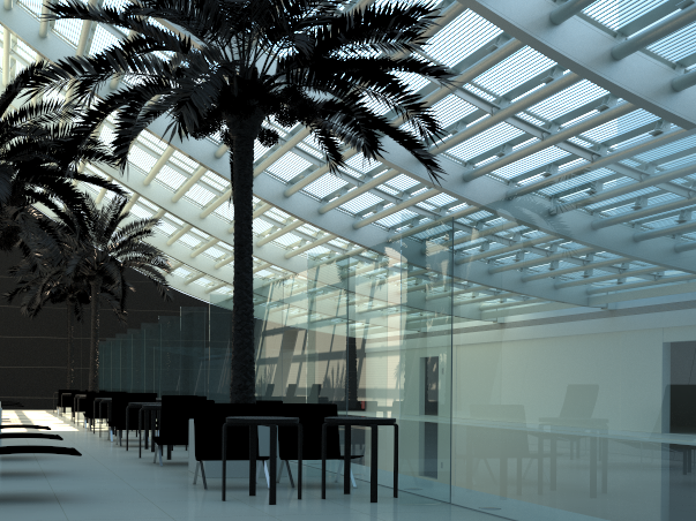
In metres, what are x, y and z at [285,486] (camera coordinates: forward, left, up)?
(10.43, 0.65, -2.39)

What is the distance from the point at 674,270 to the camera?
6453 millimetres

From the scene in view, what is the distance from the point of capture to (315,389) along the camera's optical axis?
11811 mm

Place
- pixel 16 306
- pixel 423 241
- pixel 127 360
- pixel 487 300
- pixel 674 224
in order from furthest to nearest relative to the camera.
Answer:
pixel 16 306 → pixel 127 360 → pixel 423 241 → pixel 487 300 → pixel 674 224

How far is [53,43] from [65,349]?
19882 mm

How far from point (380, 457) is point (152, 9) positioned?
17.3 ft

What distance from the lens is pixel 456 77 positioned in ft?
52.1

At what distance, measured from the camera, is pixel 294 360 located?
14044 millimetres

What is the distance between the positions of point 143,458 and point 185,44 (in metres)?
5.88

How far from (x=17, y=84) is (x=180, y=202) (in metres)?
14.3

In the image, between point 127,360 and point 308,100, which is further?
point 127,360

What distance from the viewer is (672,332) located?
642 centimetres

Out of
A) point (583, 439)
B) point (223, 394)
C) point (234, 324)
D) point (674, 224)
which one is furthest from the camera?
point (223, 394)

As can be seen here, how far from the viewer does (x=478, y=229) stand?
29.5 ft

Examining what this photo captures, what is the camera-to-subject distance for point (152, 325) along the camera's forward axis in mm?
25340

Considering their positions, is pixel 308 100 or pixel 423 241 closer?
pixel 423 241

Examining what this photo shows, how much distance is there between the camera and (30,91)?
38.1 feet

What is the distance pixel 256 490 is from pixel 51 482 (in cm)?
231

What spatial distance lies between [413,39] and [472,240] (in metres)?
4.90

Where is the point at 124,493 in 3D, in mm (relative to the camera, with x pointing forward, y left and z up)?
(9463, 2171, -2261)

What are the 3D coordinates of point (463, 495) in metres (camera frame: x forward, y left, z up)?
(8.93, -1.03, -2.10)

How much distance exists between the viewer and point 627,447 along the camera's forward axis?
675 cm

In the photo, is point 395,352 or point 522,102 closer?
point 395,352
